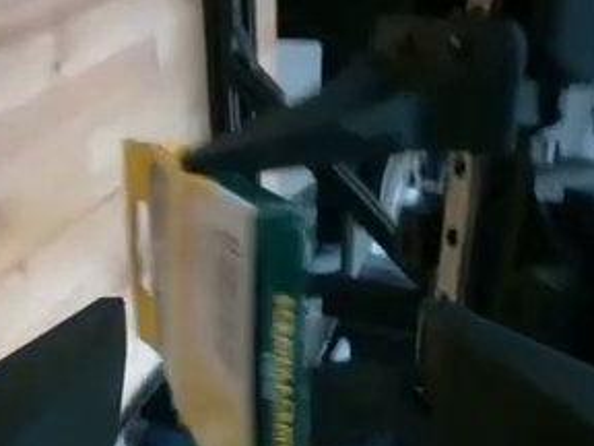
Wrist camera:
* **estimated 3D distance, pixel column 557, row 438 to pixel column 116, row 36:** 0.414m
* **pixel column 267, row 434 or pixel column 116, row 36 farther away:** Pixel column 116, row 36
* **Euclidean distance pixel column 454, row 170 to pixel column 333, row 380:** 0.076m
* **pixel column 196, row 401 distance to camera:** 0.162m
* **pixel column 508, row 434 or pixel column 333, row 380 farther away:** Pixel column 333, row 380
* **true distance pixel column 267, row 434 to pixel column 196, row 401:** 0.034m
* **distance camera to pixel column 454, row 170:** 0.193m
